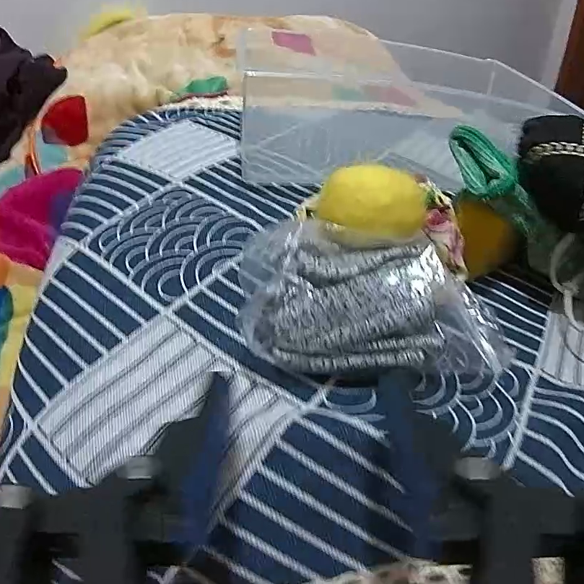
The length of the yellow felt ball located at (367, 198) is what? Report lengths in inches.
1.9
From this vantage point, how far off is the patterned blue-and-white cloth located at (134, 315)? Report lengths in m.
0.180
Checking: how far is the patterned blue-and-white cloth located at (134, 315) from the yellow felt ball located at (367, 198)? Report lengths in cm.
11.0
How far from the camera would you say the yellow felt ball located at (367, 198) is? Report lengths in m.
0.182
